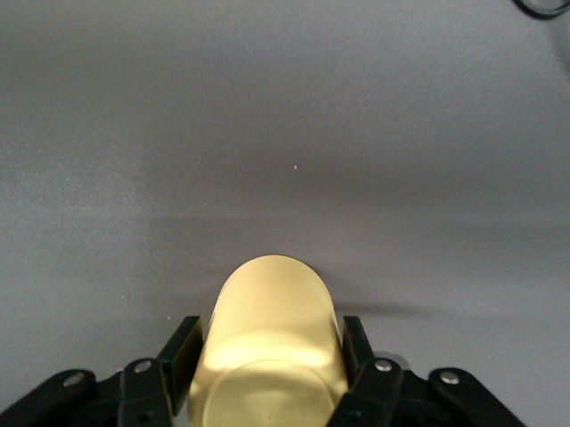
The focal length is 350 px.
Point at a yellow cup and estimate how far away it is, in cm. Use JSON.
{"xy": [270, 371], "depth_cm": 11.3}
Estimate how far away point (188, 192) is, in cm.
19.3
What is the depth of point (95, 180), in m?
0.191
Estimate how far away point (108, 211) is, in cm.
19.2
